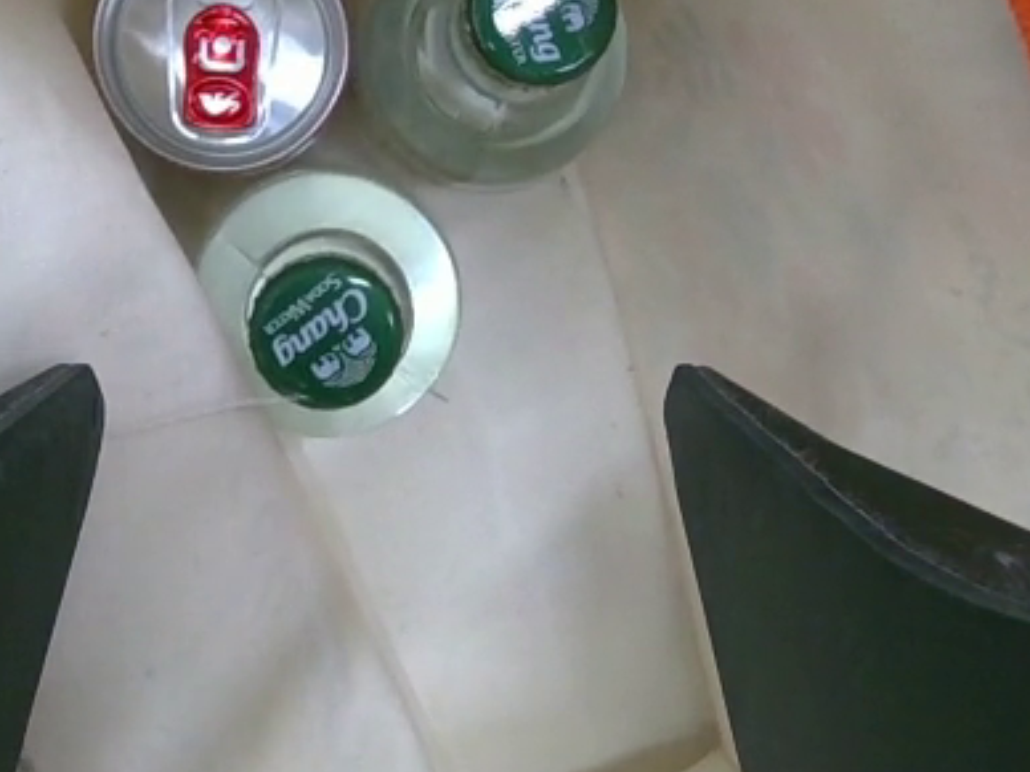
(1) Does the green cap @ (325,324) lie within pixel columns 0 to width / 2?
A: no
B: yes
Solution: B
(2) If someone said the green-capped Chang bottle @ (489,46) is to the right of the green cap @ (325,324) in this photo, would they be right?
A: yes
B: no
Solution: A
